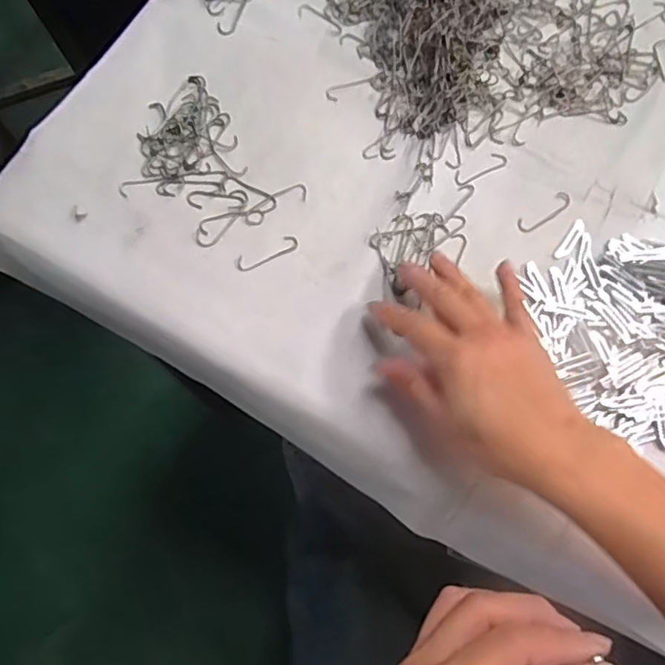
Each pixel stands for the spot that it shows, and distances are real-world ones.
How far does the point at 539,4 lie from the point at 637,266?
23.4 cm

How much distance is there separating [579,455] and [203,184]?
0.303m

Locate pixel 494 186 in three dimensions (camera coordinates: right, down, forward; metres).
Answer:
(0.117, -0.105, 0.428)

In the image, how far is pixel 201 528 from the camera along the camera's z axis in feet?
3.954

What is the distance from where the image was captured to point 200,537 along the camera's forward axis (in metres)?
1.198

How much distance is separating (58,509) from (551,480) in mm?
1075

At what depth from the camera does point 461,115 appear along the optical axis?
1.443 ft

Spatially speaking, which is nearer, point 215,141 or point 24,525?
point 215,141

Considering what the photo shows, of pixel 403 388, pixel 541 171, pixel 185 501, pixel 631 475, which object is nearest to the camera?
pixel 631 475

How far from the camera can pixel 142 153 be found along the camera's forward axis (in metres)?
0.433

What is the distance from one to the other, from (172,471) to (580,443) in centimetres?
106.0

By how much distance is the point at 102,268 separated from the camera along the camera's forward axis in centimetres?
40.7

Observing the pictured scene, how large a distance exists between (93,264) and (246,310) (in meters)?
0.111

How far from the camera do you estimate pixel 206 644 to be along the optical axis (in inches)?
43.90

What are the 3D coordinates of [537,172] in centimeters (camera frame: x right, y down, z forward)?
(14.9, -11.6, 43.1)

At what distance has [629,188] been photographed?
42.6 cm

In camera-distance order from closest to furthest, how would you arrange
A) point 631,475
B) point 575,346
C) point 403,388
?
point 631,475 < point 403,388 < point 575,346

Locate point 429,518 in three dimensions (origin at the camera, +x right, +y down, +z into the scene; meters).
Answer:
(0.062, 0.118, 0.380)

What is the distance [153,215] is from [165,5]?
7.34 inches

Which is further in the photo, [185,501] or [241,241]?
[185,501]

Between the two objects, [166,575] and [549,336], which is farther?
[166,575]

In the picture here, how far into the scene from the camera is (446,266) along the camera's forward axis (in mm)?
380

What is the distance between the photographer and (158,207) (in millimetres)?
422
